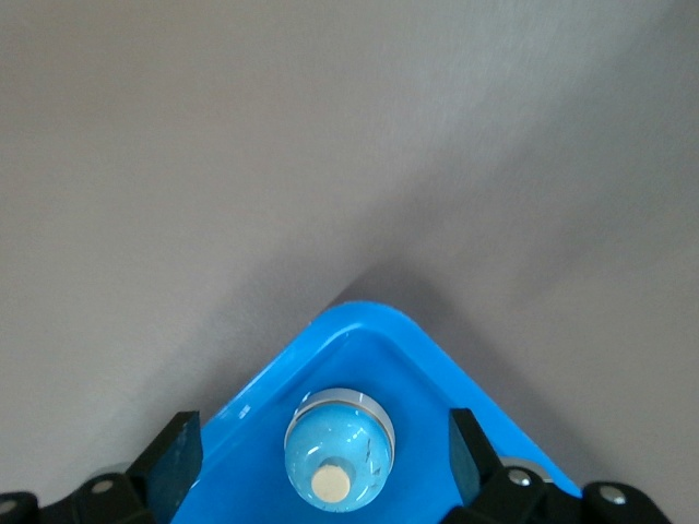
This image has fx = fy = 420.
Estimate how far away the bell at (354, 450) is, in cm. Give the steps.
Actual size ~ 6.1 cm
Edges: (284, 450), (394, 450)
Size in pixels = 394 - 284 = 110 px
Distance from the camera = focal length * actual size / size in pixels = 420 * 6.1 / 110 = 23.3 cm
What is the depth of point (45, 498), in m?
0.286
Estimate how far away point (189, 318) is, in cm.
25.8
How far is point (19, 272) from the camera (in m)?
0.265
